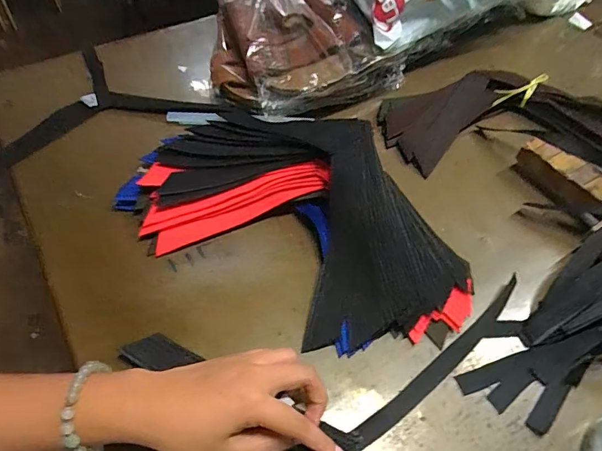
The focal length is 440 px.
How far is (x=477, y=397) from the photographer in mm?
352

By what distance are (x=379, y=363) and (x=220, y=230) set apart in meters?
0.199

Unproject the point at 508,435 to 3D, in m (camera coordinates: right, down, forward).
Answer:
(0.160, 0.162, 0.335)

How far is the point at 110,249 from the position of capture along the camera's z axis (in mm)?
431

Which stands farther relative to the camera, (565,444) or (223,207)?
(223,207)

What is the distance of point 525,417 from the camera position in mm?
343

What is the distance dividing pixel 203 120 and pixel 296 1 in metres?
0.196

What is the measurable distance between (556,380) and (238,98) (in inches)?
17.37

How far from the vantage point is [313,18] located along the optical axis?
1.817 ft

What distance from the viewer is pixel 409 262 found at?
15.65 inches

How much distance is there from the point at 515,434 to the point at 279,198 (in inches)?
11.25

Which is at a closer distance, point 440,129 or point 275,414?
point 275,414

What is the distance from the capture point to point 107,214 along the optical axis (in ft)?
1.492

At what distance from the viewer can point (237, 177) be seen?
0.450 m

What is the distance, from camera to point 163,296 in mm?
400

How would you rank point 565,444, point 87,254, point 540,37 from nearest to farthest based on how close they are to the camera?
point 565,444, point 87,254, point 540,37

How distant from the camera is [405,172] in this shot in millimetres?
505

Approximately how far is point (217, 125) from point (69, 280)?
0.232 m

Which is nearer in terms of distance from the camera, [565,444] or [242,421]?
[242,421]

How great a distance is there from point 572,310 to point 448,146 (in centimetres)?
23.5

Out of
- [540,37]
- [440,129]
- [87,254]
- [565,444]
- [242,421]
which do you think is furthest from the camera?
[540,37]

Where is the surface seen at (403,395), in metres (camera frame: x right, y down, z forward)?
(0.082, 0.136, 0.349)

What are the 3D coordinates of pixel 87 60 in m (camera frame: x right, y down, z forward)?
(-0.324, -0.251, 0.663)
